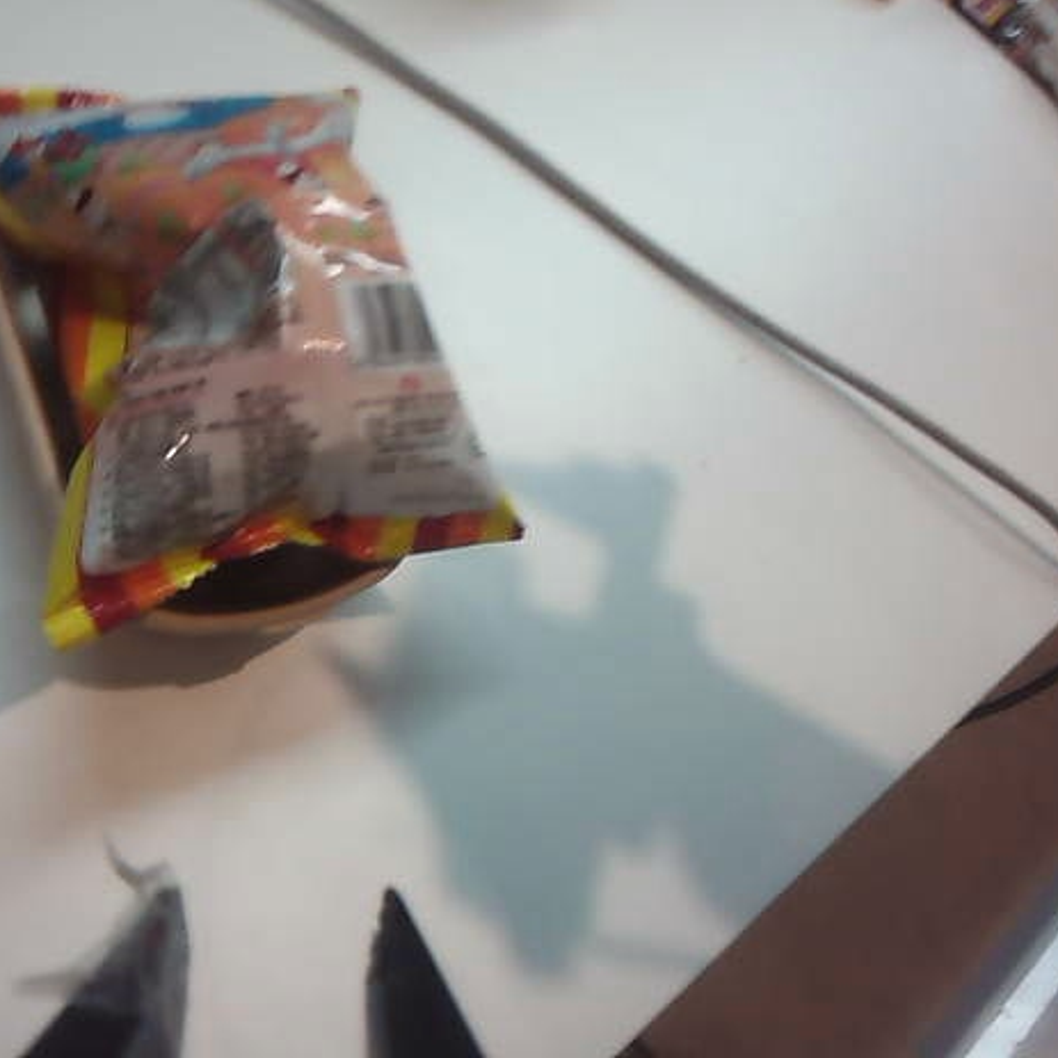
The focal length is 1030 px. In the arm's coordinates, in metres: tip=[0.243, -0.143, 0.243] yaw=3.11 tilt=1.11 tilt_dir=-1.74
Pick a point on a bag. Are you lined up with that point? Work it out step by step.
Bag: at (268, 373)
Spot straight below the gripper: below the image
Gap right in the image ≈ 0.008 m
Gap up in the image ≈ 0.152 m
Image right, in the arm's axes = (cos(yaw), sin(yaw)) = (cos(3.11), sin(3.11)) = (-1.000, 0.032)
Image up, in the arm's axes = (-sin(yaw), cos(yaw)) = (-0.032, -1.000)
Move = gap right · image right + gap up · image up = 0.008 · (-1.000, 0.032) + 0.152 · (-0.032, -1.000) = (-0.013, -0.152) m
Target = tip + move = (0.243, -0.143) + (-0.013, -0.152) = (0.230, -0.295) m
Length of the move = √((-0.013)² + (-0.152)²) = 0.153 m
Lined up (within 0.02 m)? 0.153 ≥ 0.02, so no
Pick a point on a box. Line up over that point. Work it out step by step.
Box: at (7, 327)
Spot straight below the gripper: below the image
Gap right in the image ≈ -0.063 m
Gap up in the image ≈ 0.193 m
Image right, in the arm's axes = (cos(yaw), sin(yaw)) = (cos(3.11), sin(3.11)) = (-1.000, 0.032)
Image up, in the arm's axes = (-sin(yaw), cos(yaw)) = (-0.032, -1.000)
Move = gap right · image right + gap up · image up = -0.063 · (-1.000, 0.032) + 0.193 · (-0.032, -1.000) = (0.057, -0.195) m
Target = tip + move = (0.243, -0.143) + (0.057, -0.195) = (0.300, -0.338) m
Length of the move = √(0.057² + (-0.195)²) = 0.203 m
Lined up before the move (within 0.02 m)? 0.203 ≥ 0.02, so no
